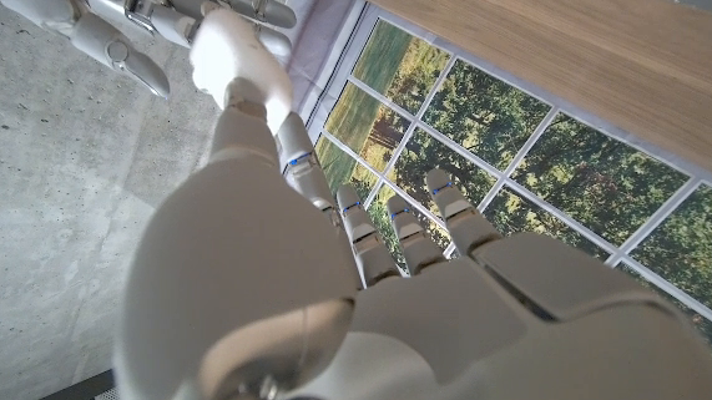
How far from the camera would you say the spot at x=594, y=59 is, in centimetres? Approximately 33.1 centimetres.
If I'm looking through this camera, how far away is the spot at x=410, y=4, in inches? Looks like 19.9 inches.
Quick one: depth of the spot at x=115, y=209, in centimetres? Its depth is about 78.3 centimetres.
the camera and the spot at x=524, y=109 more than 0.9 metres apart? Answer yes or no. no
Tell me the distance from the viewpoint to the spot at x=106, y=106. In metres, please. Estimated at 0.643 metres.
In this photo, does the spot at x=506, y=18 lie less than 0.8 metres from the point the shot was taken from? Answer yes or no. yes
